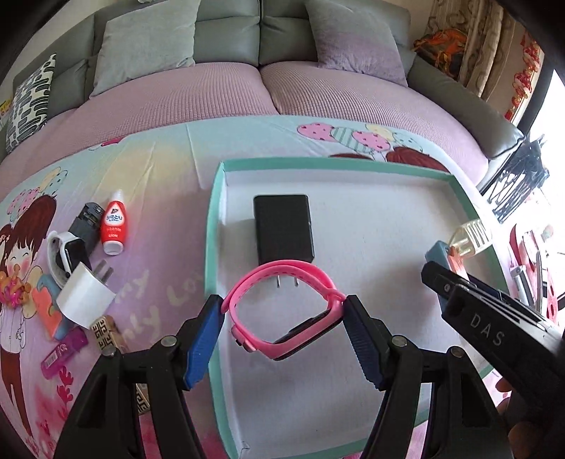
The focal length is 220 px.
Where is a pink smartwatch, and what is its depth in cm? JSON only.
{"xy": [283, 267], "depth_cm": 11.9}
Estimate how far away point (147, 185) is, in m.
0.20
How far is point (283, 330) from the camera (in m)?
0.14
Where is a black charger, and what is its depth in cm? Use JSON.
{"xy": [284, 226], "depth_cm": 14.9}
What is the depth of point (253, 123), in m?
0.28
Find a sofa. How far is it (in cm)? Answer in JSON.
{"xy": [226, 88], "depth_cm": 37.5}
